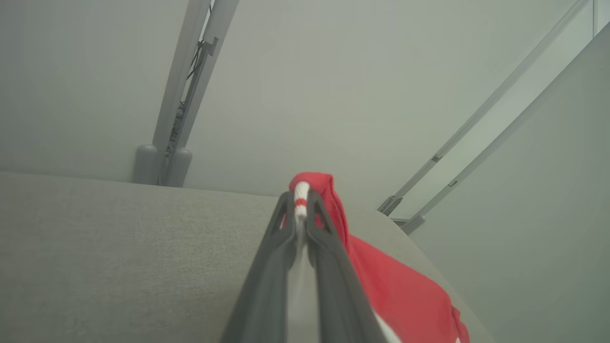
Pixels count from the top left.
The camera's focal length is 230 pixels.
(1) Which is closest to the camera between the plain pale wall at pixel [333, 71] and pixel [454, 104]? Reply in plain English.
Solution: In the depth comparison of the plain pale wall at pixel [333, 71] and pixel [454, 104], the closer one is the plain pale wall at pixel [333, 71].
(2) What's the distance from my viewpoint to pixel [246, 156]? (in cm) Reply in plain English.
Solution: In this image, the depth of pixel [246, 156] is roughly 65.0 cm.
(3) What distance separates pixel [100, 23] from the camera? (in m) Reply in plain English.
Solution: The distance from the camera to pixel [100, 23] is 0.346 m.
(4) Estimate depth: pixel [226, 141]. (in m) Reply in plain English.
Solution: In camera coordinates, pixel [226, 141] has a depth of 0.593 m.
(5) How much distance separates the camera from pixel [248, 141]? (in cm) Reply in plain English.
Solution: The range from the camera to pixel [248, 141] is 61.8 cm.
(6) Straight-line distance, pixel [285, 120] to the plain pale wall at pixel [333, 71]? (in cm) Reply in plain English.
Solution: Going straight from pixel [285, 120] to the plain pale wall at pixel [333, 71] covers 17.0 cm.
